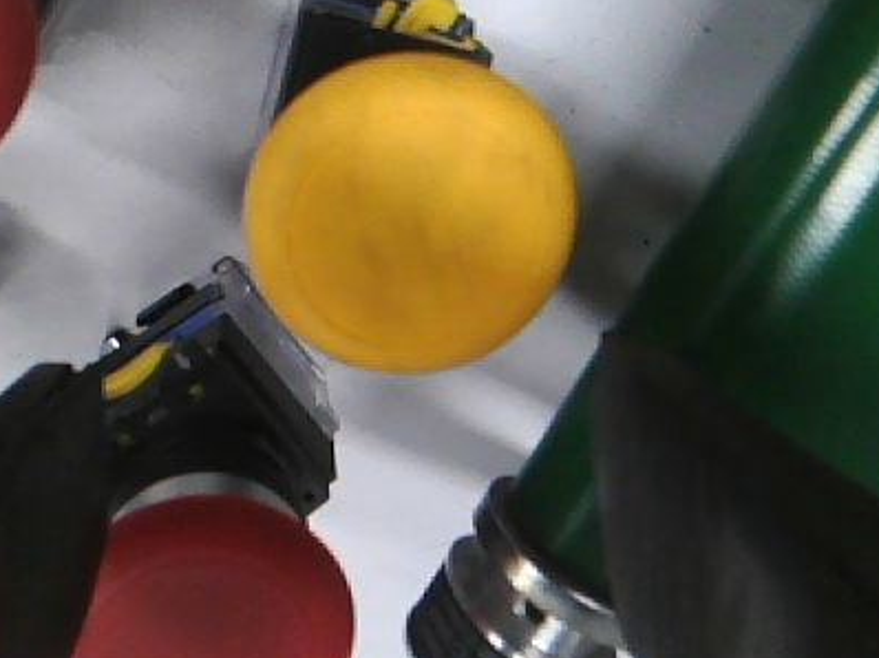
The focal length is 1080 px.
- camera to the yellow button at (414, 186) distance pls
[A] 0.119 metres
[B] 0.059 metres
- [A] 0.119 metres
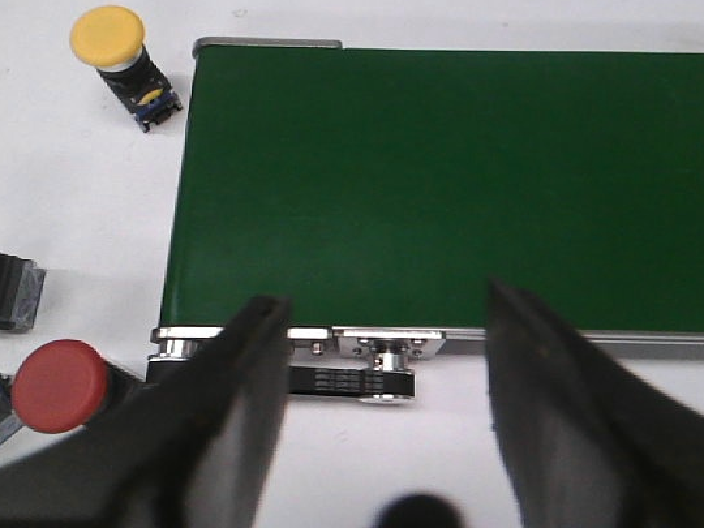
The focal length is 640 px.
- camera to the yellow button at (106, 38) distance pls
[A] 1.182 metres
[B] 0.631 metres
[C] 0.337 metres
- [C] 0.337 metres
